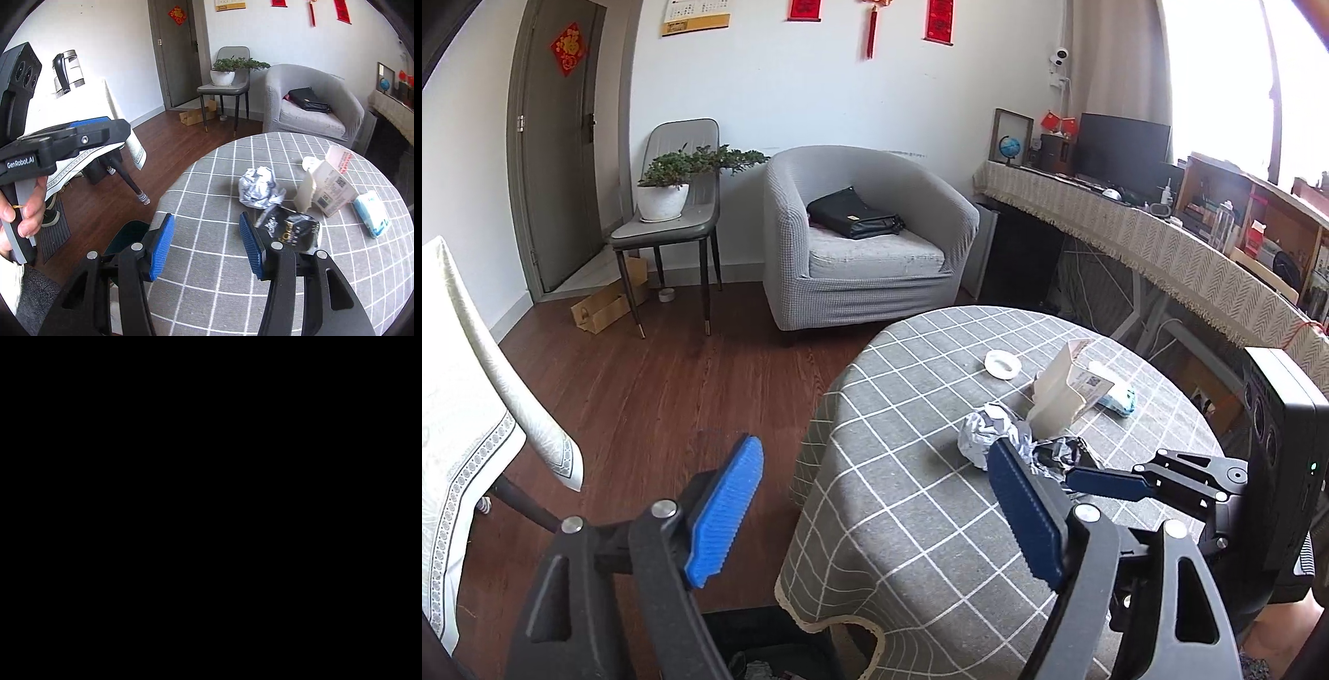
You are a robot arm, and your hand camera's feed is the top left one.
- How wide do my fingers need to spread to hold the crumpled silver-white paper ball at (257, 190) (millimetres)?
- around 47 millimetres
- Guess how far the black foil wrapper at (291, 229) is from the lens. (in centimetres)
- around 14.4 centimetres
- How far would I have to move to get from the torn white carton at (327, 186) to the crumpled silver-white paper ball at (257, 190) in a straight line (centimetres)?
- around 8.5 centimetres
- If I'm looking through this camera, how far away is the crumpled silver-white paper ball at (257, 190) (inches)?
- around 6.6 inches
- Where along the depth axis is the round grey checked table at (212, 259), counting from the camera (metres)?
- around 0.147 metres
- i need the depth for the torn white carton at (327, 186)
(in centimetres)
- around 14.1 centimetres
